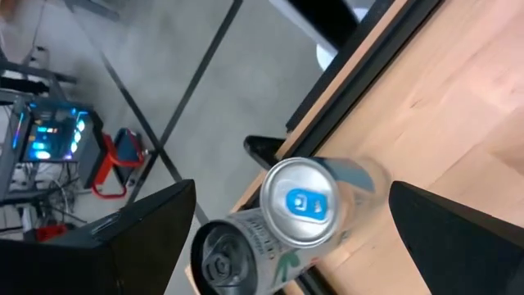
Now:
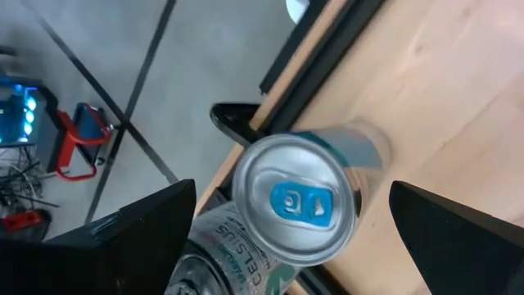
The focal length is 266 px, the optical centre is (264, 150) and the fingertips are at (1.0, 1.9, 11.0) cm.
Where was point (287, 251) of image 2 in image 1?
[294, 240]
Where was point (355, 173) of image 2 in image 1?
[343, 185]
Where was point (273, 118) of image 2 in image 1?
[294, 151]
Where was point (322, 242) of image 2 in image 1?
[319, 232]
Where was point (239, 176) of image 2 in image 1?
[265, 184]
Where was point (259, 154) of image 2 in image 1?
[280, 169]
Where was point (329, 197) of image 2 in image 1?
[325, 199]
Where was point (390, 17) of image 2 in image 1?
[392, 79]
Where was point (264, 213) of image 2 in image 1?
[280, 211]
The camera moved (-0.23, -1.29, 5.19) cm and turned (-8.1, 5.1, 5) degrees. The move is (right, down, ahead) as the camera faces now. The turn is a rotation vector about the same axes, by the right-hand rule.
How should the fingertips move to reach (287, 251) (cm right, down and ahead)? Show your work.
In image 1: (294, 240)
Lens distortion: small
Without the rotation = (294, 240) rotated by (8.1, -5.1, -5) degrees = (275, 198)
Shift in y = 198 − 251 = -53 px
Pixels from centre = 198 − 150 = 48 px
Depth = (focal length × move down − pixels from centre × move ahead) ÷ shift = (266 × (-1.29) − 48 × 5.19) ÷ (-53) = (-343.14 − 249.12) ÷ (-53) = -592.26 ÷ (-53) = 11.2 cm
Right of the camera = (x − centre x) × depth ÷ focal length = (287 − 264) × 11.2 ÷ 266 = 1.0 cm
Down from the camera = (y − centre y) × depth ÷ focal length = (251 − 150) × 11.2 ÷ 266 = 4.3 cm
From the fingertips = (right, down, depth) − fingertips = (1.0, 4.3, 11.2) − (1.0, 1.9, 11.0) = (0.0, 2.4, 0.2) cm
Between the fingers? no
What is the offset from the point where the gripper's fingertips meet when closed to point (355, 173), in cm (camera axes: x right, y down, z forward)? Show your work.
In image 1: (343, 185)
Lens distortion: small
Without the rotation = (343, 185) rotated by (8.1, -5.1, -5) degrees = (318, 141)
Shift in x = 318 − 355 = -37 px
Pixels from centre = 318 − 264 = 54 px
Depth = (focal length × move right − pixels from centre × move ahead) ÷ shift = (266 × (-0.23) − 54 × 5.19) ÷ (-37) = (-61.18 − 280.26) ÷ (-37) = -341.44 ÷ (-37) = 9.2 cm
Right of the camera = (x − centre x) × depth ÷ focal length = (355 − 264) × 9.2 ÷ 266 = 3.1 cm
Down from the camera = (y − centre y) × depth ÷ focal length = (173 − 150) × 9.2 ÷ 266 = 0.8 cm
From the fingertips = (right, down, depth) − fingertips = (3.1, 0.8, 9.2) − (1.0, 1.9, 11.0) = (2.1, -1.1, -1.8) cm
Between the fingers? maybe
